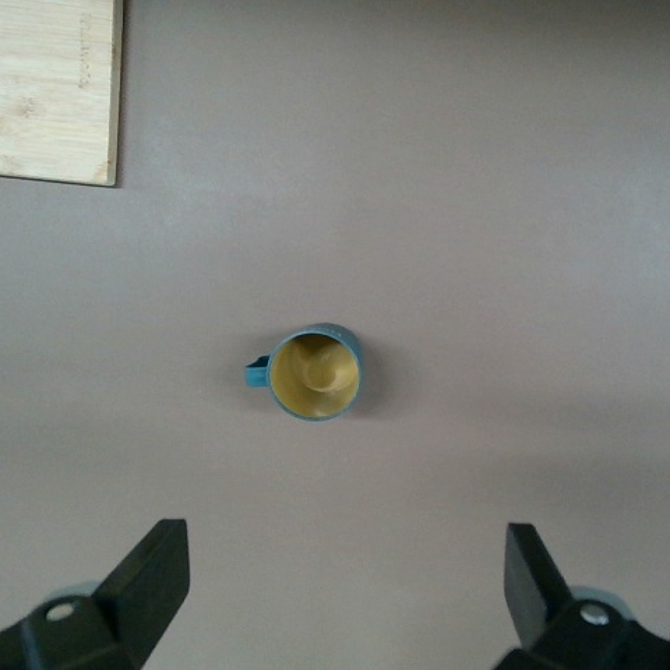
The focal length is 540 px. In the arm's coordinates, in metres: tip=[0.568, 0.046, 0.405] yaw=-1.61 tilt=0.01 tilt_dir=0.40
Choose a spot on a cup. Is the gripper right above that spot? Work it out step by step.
Cup: at (311, 373)
Where the gripper would land: (377, 353)
Error right in the image ~ -0.069 m
Error up in the image ~ -0.020 m
Image right, in the arm's axes = (cos(yaw), sin(yaw)) = (cos(-1.61), sin(-1.61)) = (-0.039, -0.999)
Image up, in the arm's axes = (-sin(yaw), cos(yaw)) = (0.999, -0.039)
Move = error right * image right + error up * image up = -0.069 * (-0.039, -0.999) + (-0.020) * (0.999, -0.039) = (-0.017, 0.070) m
New position = tip + move = (0.568, 0.046) + (-0.017, 0.070) = (0.551, 0.116) m
Length of the move = sqrt((-0.017)**2 + 0.070**2) = 0.072 m
Lined up (within 0.02 m)? 0.072 >= 0.02, so no
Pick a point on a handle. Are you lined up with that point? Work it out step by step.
Handle: at (256, 370)
Where the gripper would land: (377, 353)
Error right in the image ~ -0.108 m
Error up in the image ~ -0.004 m
Image right, in the arm's axes = (cos(yaw), sin(yaw)) = (cos(-1.61), sin(-1.61)) = (-0.039, -0.999)
Image up, in the arm's axes = (-sin(yaw), cos(yaw)) = (0.999, -0.039)
Move = error right * image right + error up * image up = -0.108 * (-0.039, -0.999) + (-0.004) * (0.999, -0.039) = (0.000, 0.108) m
New position = tip + move = (0.568, 0.046) + (0.000, 0.108) = (0.568, 0.154) m
Length of the move = sqrt(0.000**2 + 0.108**2) = 0.108 m
Lined up (within 0.02 m)? 0.108 >= 0.02, so no
